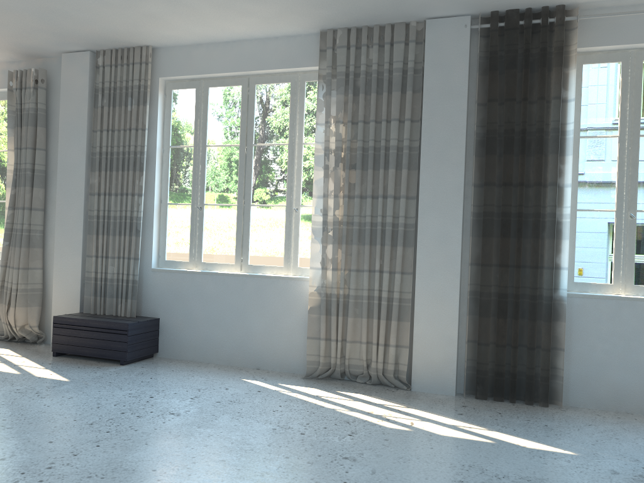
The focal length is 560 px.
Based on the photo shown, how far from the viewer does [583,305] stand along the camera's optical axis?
4.51 m

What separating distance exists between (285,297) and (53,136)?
131 inches

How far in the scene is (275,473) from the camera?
9.74ft

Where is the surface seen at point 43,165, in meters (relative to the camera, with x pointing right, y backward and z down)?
(-3.10, -6.20, -0.93)

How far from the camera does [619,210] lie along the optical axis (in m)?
4.52

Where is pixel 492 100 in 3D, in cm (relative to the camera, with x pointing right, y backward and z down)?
(142, -462, -122)

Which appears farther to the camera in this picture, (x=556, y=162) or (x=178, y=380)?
(x=178, y=380)

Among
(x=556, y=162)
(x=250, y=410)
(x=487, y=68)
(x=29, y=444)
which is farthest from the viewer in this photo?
(x=487, y=68)

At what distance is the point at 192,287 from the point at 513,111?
3450 millimetres

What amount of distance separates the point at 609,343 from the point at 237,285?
333 cm

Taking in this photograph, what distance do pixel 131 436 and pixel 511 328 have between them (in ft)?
9.99

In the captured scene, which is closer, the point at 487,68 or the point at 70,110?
the point at 487,68

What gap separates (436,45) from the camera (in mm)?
4793

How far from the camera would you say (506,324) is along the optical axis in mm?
4575

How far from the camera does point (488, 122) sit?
4634mm

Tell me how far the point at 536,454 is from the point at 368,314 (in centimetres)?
196

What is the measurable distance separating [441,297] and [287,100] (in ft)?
7.95

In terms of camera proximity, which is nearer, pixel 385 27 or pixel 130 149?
pixel 385 27

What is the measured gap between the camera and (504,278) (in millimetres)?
4580

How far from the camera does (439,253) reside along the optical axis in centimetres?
477

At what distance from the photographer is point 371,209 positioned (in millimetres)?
5027

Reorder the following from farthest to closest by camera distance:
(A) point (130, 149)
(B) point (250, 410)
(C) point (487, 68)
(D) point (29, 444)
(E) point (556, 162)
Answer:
(A) point (130, 149) > (C) point (487, 68) > (E) point (556, 162) > (B) point (250, 410) > (D) point (29, 444)

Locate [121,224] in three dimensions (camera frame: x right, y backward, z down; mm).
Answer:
(-2121, -5886, -257)
